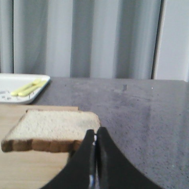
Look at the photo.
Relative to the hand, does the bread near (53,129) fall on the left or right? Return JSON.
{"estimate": "left"}
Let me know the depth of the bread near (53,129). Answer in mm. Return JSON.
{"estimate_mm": 301}
